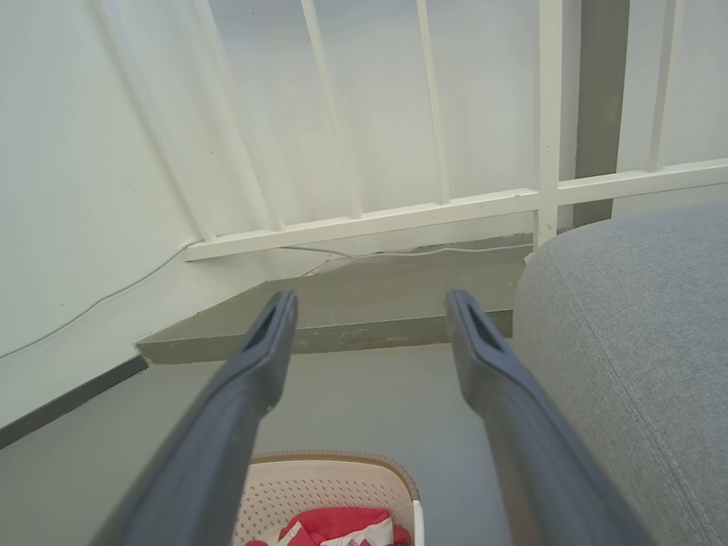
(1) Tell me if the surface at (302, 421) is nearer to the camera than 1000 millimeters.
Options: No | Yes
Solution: Yes
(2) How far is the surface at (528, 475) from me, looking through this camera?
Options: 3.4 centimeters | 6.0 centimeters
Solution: 6.0 centimeters
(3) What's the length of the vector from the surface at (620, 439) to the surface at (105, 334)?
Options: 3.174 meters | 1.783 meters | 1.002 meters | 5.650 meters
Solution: 1.002 meters
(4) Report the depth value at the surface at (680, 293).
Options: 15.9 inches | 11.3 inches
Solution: 11.3 inches
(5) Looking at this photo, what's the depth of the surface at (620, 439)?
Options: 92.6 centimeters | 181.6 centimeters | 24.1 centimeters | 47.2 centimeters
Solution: 24.1 centimeters
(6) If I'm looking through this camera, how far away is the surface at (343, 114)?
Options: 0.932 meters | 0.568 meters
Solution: 0.932 meters
